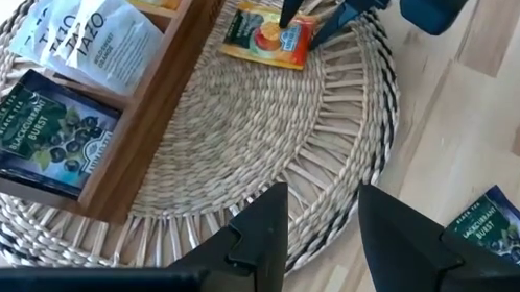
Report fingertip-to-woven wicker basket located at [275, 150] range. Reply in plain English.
About 0.17m straight-line.
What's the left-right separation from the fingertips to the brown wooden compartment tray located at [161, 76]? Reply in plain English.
Probably 0.12m left.
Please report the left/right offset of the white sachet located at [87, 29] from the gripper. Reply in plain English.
0.15m left, approximately.
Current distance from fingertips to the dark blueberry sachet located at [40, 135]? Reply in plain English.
0.22m in a straight line.
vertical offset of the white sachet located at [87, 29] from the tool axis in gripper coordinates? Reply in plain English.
Move the gripper 0.05m up.
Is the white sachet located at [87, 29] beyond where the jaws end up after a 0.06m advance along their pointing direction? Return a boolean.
true
